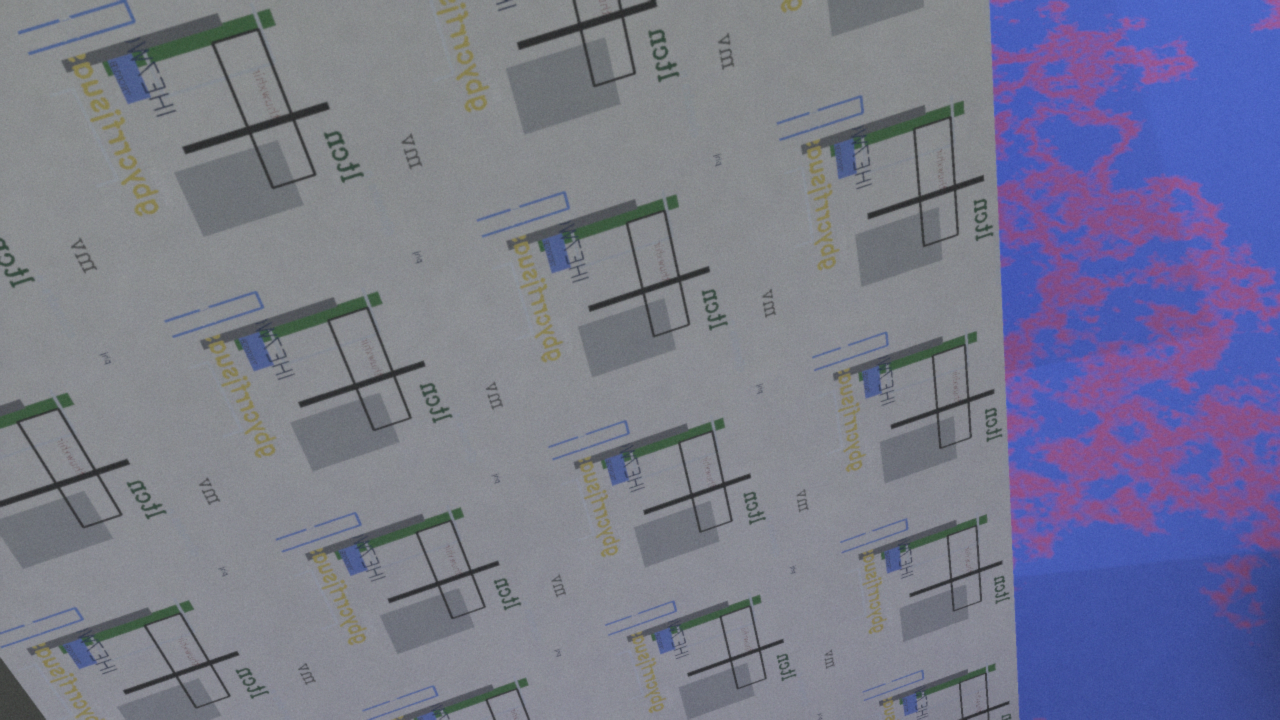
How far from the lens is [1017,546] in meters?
0.435

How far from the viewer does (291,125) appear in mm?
233

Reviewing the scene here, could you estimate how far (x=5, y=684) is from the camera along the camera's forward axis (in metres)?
0.457

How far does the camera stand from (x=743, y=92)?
252 millimetres

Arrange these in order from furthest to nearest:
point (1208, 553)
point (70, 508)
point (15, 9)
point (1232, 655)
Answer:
point (1208, 553)
point (1232, 655)
point (70, 508)
point (15, 9)

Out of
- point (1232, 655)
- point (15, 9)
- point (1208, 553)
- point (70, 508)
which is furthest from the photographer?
point (1208, 553)

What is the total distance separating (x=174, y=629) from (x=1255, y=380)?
0.332m

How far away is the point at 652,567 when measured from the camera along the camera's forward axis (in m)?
0.315

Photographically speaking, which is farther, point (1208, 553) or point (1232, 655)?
point (1208, 553)

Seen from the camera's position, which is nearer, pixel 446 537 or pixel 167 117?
pixel 167 117

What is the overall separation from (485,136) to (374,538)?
87 millimetres

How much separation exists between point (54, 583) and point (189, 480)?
33 mm

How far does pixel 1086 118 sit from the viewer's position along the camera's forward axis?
0.585 meters

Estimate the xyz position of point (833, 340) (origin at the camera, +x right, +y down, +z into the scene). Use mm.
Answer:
(37, -4, 291)

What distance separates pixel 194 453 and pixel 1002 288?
32.7cm

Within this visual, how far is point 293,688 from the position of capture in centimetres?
30.7

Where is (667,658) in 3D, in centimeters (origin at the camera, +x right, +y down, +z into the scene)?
(0.6, 6.5, 33.4)

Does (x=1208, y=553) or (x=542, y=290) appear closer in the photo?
(x=542, y=290)

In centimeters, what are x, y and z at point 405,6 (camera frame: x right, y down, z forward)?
(-3.5, -5.3, 22.7)

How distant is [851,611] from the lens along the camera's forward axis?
0.342 m

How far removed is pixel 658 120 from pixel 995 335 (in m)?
0.092

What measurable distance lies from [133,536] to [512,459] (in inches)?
2.73

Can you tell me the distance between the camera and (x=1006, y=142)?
1.914 ft
